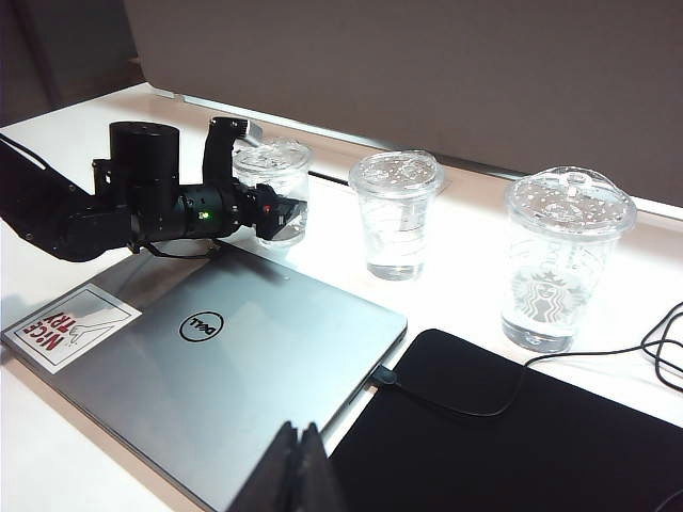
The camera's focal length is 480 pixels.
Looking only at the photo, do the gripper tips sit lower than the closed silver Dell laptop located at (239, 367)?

Yes.

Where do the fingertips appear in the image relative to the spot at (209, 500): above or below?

In the image, the fingertips are above the spot at (209, 500).

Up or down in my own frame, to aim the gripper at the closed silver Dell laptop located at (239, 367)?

Move down.

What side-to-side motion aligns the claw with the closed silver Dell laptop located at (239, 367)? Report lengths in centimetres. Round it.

Just about 9 cm to the left.

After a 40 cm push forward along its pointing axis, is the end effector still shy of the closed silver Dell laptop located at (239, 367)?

no

